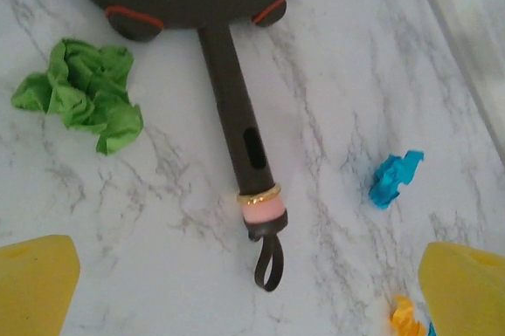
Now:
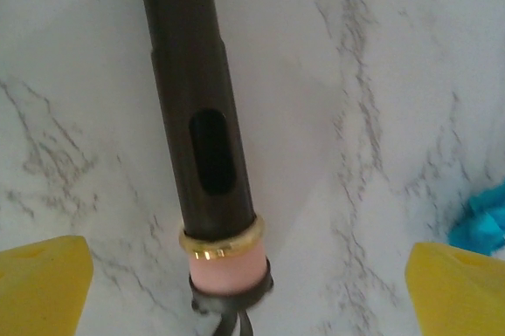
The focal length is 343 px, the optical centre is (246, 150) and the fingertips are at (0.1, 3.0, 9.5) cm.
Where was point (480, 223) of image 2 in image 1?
[382, 180]
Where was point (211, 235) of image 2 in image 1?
[256, 191]
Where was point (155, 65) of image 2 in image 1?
[221, 109]
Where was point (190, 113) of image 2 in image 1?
[242, 129]
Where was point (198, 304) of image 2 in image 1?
[253, 234]
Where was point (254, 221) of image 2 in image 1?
[273, 184]
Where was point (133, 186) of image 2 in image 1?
[207, 178]
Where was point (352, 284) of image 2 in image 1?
[324, 229]
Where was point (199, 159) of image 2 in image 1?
[248, 152]
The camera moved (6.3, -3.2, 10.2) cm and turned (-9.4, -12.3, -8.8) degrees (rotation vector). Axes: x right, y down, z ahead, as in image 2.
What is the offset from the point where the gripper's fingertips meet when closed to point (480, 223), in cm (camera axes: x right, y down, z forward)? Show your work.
Same point in image 1: (382, 180)
Lens distortion: small
Corrected for the turn = (382, 180) rotated by (9.4, 12.3, 8.8) degrees = (473, 153)
Parallax in y = 153 - 223 = -70 px
Pixels from centre = 153 - 150 = 3 px
Depth = (focal length × move down - pixels from centre × move ahead) / parallax = (343 × (-3.2) - 3 × 10.2) / (-70) = (-1097.6 - 30.6) / (-70) = -1128.2 / (-70) = 16.1 cm
Right of the camera = (x - centre x) × depth / focal length = (480 - 246) × 16.1 / 343 = 11.0 cm
Down from the camera = (y - centre y) × depth / focal length = (223 - 150) × 16.1 / 343 = 3.4 cm
From the fingertips = (right, down, depth) - fingertips = (11.0, 3.4, 16.1) - (0.1, 3.0, 9.5) = (10.9, 0.4, 6.6) cm
Would the fingertips close on that exact spot? no
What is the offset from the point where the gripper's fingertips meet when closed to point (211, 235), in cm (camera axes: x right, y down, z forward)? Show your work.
Same point in image 1: (256, 191)
Lens distortion: small
Corrected for the turn = (256, 191) rotated by (9.4, 12.3, 8.8) degrees = (329, 142)
Parallax in x = 329 - 211 = 118 px
Pixels from centre = 329 - 246 = 83 px
Depth = (focal length × move right - pixels from centre × move ahead) / parallax = (343 × 6.3 - 83 × 10.2) / 118 = (2160.9 - 846.6) / 118 = 1314.3 / 118 = 11.1 cm
Right of the camera = (x - centre x) × depth / focal length = (211 - 246) × 11.1 / 343 = -1.1 cm
Down from the camera = (y - centre y) × depth / focal length = (235 - 150) × 11.1 / 343 = 2.8 cm
From the fingertips = (right, down, depth) - fingertips = (-1.1, 2.8, 11.1) - (0.1, 3.0, 9.5) = (-1.2, -0.2, 1.6) cm
Would the fingertips close on that exact spot? maybe
